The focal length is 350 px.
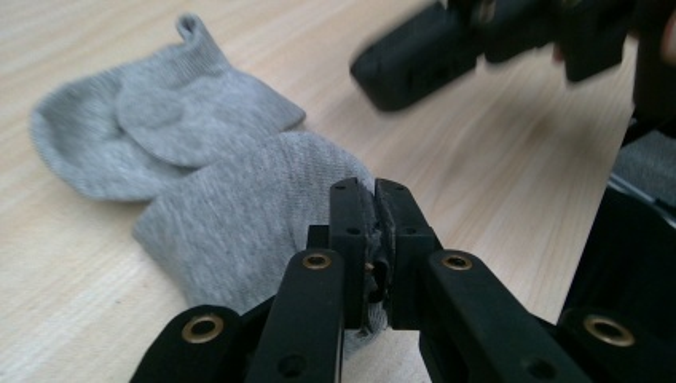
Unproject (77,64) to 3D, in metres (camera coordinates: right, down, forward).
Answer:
(-0.128, -0.062, 0.169)

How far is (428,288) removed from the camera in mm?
68

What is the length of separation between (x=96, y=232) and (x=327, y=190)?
0.09 meters

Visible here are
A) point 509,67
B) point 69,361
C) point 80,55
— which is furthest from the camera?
point 509,67

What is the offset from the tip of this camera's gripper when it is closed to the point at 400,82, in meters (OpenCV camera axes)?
(0.011, -0.044, 0.005)

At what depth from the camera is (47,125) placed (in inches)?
4.75

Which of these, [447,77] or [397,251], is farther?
[447,77]

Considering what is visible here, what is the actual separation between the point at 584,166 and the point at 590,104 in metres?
0.06

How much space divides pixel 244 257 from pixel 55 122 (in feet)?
0.30

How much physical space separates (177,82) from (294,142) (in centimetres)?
8.3

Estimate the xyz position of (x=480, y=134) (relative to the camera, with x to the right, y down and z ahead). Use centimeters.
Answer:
(7.9, -3.1, 18.9)

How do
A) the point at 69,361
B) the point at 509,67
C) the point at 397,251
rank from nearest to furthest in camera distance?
the point at 397,251 < the point at 69,361 < the point at 509,67

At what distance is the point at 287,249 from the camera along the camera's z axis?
10.2 centimetres

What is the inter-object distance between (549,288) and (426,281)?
0.11 m

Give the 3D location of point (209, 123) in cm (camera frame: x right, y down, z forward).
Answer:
(-5.5, -2.9, 15.0)

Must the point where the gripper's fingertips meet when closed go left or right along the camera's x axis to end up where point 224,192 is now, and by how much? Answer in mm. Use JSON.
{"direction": "left", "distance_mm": 44}

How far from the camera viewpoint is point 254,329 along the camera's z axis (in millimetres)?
63

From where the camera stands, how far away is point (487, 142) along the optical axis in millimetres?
187

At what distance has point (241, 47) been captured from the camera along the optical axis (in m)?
0.19

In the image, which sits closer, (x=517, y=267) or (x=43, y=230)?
(x=43, y=230)

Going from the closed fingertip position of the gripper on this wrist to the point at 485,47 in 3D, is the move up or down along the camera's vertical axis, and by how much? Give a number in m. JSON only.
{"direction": "up", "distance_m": 0.052}

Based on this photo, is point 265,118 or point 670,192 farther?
point 670,192

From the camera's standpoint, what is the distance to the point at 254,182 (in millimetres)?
104

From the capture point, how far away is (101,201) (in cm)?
13.5

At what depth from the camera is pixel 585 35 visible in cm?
10.0

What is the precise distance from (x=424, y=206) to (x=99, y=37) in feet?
0.62

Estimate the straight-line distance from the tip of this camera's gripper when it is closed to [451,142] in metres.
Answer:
0.09
